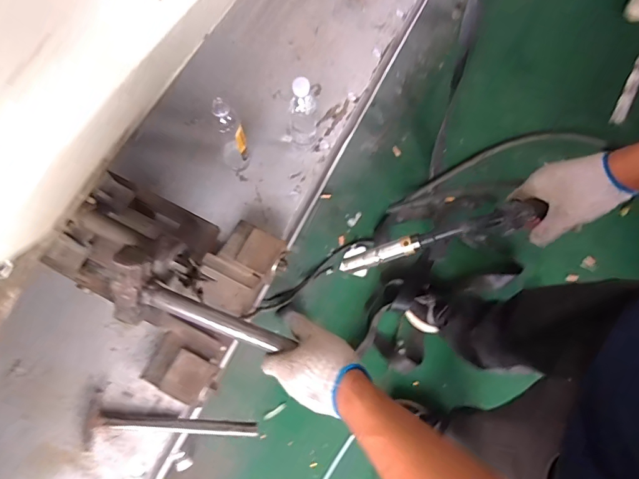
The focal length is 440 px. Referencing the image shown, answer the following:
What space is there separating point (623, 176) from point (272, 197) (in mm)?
634

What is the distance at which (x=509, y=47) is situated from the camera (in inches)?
89.56

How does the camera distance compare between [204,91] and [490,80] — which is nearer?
[204,91]

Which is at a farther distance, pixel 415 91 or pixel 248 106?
pixel 415 91

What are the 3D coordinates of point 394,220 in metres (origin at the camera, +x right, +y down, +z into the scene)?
(0.254, -0.064, 1.490)

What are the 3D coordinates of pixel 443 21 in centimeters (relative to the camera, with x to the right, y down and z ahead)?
(50.8, -89.0, 180.1)

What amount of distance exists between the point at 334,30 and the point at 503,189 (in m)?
0.793

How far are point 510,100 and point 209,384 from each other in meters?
1.383

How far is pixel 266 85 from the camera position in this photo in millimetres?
1043

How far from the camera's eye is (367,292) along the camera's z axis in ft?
4.546

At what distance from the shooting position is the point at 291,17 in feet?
3.650

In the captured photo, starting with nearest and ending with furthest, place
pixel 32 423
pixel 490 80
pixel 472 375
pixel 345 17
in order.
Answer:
pixel 32 423 → pixel 345 17 → pixel 472 375 → pixel 490 80

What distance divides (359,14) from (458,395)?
1071mm

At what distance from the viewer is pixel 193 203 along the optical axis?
36.66 inches

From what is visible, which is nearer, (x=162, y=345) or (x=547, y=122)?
(x=162, y=345)

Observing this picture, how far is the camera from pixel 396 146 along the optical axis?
1557 mm

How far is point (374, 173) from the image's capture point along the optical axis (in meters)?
1.549

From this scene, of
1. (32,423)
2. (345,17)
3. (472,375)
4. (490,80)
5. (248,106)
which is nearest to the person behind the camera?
(32,423)

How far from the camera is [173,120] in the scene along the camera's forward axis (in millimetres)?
1011

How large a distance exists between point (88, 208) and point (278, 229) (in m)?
0.394

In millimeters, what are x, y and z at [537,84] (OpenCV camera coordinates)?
(774, -551, 1567)

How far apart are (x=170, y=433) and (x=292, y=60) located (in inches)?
33.51

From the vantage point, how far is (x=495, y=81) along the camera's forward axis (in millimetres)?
1539
